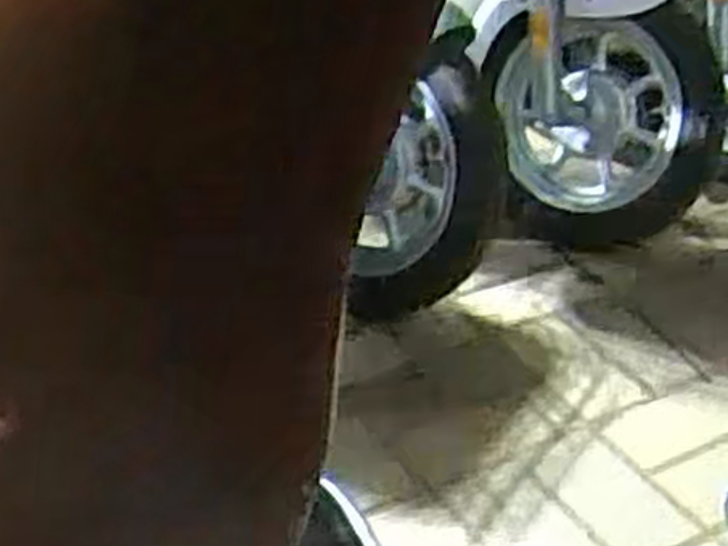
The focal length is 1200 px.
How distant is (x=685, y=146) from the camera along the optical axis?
1.512m

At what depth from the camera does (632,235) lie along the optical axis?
1.500 m

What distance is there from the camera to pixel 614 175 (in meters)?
1.537

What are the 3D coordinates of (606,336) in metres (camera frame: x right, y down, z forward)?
(0.283, 0.075, 1.390)

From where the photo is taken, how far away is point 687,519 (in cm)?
114.3

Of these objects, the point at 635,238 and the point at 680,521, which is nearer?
the point at 680,521

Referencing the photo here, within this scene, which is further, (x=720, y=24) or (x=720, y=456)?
(x=720, y=24)

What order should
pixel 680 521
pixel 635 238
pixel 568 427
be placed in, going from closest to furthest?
pixel 680 521 → pixel 568 427 → pixel 635 238

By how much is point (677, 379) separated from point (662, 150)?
0.346 meters

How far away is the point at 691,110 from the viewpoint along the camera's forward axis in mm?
1532

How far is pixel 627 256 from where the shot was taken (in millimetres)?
1488

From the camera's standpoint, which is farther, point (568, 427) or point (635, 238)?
point (635, 238)

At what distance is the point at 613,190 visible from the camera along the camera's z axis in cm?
153.2

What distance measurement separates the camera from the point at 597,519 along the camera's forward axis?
3.807 feet

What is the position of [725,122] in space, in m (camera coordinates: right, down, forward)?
(0.517, -0.215, 1.680)

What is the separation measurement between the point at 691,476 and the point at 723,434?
7.6cm

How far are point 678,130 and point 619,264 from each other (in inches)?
7.48

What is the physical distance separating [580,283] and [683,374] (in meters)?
0.201

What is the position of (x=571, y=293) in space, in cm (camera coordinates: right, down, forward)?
(25.3, 2.5, 145.3)

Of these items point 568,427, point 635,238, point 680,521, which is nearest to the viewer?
point 680,521

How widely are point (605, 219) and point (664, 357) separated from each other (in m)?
0.240

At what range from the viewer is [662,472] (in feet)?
3.955

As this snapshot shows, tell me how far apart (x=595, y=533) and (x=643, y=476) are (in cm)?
9.3
